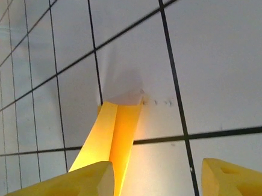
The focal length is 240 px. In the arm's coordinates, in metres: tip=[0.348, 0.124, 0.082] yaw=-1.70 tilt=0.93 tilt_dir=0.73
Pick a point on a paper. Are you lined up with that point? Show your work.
Paper: pixel (116, 130)
Spot straight below the gripper: (239, 148)
Offset right in the image ≈ -0.102 m
Offset up in the image ≈ 0.005 m
Image right, in the arm's axes = (cos(yaw), sin(yaw)) = (cos(-1.70), sin(-1.70)) = (-0.129, -0.992)
Image up, in the arm's axes = (-sin(yaw), cos(yaw)) = (0.992, -0.129)
Move = offset right × image right + offset up × image up = -0.102 × (-0.129, -0.992) + 0.005 × (0.992, -0.129) = (0.018, 0.101) m
Goal = tip + move = (0.348, 0.124) + (0.018, 0.101) = (0.366, 0.225) m
Length of the move = √(0.018² + 0.101²) = 0.103 m
Lined up (within 0.02 m)? 0.103 ≥ 0.02, so no
